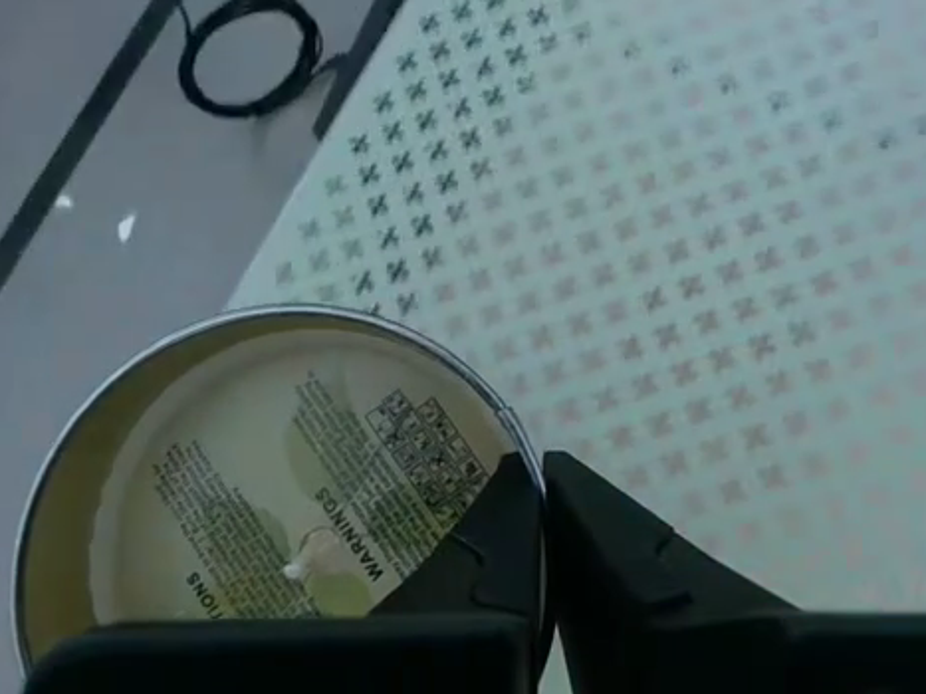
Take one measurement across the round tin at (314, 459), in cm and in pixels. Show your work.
Physical size ≈ 8.3 cm
Opposite edges: (28, 507), (519, 426)
Size in pixels = √((519 - 28)² + (507 - 426)²) = 498 px
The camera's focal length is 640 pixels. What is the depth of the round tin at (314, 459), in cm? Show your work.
Depth = focal length × physical size / size in pixels = 640 × 8.3 / 498 = 10.7 cm
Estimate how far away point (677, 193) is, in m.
0.18
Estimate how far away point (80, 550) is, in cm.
11.3
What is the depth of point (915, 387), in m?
0.16
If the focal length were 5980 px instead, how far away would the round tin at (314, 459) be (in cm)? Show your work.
Depth = focal length × physical size / size in pixels = 5980 × 8.3 / 498 = 99.7 cm
